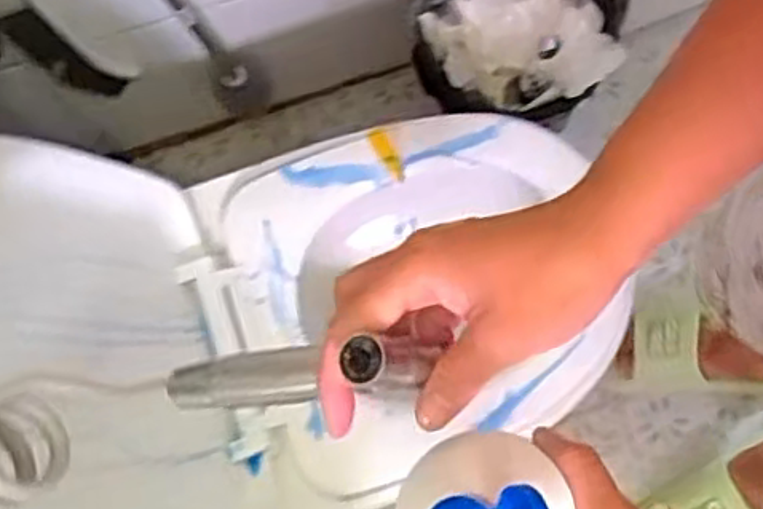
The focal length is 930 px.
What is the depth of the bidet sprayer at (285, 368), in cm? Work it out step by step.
Opposite edges: (166, 391), (438, 356)
Physical span ≈ 11.7 cm
Span in the image = √((438 − 166)² + (391 − 356)²) = 274 px
Distance = focal length × physical span ÷ span in the image = 930 × 11.7 ÷ 274 = 39.7 cm
